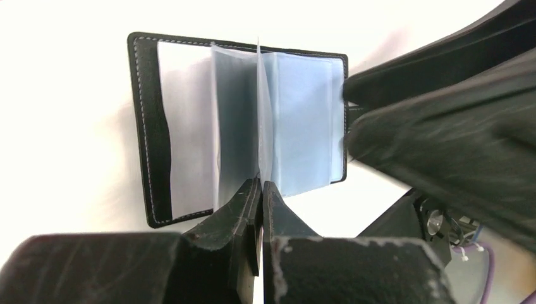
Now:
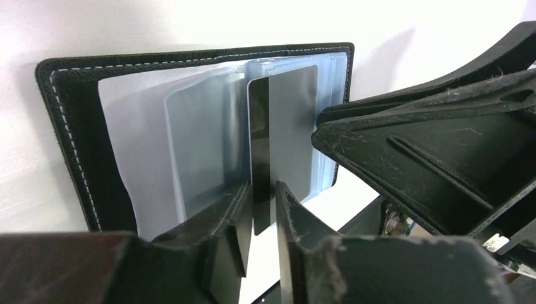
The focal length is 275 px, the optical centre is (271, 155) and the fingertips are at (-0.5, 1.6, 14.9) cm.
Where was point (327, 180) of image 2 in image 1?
[337, 174]
